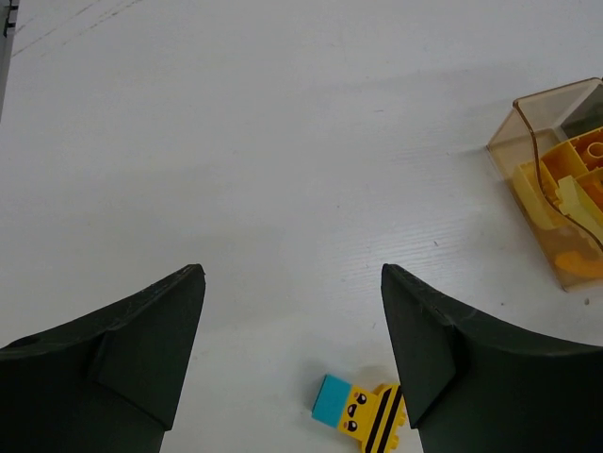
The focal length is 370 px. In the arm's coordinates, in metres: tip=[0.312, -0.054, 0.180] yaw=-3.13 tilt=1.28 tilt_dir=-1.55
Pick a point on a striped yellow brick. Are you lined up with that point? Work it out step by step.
Striped yellow brick: at (377, 420)
Going straight down, the gripper lands at: (304, 329)
Gap right in the image ~ 0.051 m
Gap up in the image ~ -0.066 m
Image right, in the arm's axes = (cos(yaw), sin(yaw)) = (cos(-3.13), sin(-3.13)) = (-1.000, -0.012)
Image up, in the arm's axes = (-sin(yaw), cos(yaw)) = (0.012, -1.000)
Move = gap right * image right + gap up * image up = 0.051 * (-1.000, -0.012) + (-0.066) * (0.012, -1.000) = (-0.052, 0.065) m
Target = tip + move = (0.312, -0.054) + (-0.052, 0.065) = (0.260, 0.011) m
Length of the move = sqrt((-0.052)**2 + 0.065**2) = 0.083 m
Lined up (within 0.02 m)? 0.083 >= 0.02, so no
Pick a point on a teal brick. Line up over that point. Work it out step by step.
Teal brick: at (332, 398)
Going straight down, the gripper lands at: (304, 329)
Gap right in the image ~ 0.020 m
Gap up in the image ~ -0.052 m
Image right, in the arm's axes = (cos(yaw), sin(yaw)) = (cos(-3.13), sin(-3.13)) = (-1.000, -0.012)
Image up, in the arm's axes = (-sin(yaw), cos(yaw)) = (0.012, -1.000)
Move = gap right * image right + gap up * image up = 0.020 * (-1.000, -0.012) + (-0.052) * (0.012, -1.000) = (-0.021, 0.052) m
Target = tip + move = (0.312, -0.054) + (-0.021, 0.052) = (0.291, -0.002) m
Length of the move = sqrt((-0.021)**2 + 0.052**2) = 0.056 m
Already lined up (within 0.02 m)? 0.056 >= 0.02, so no
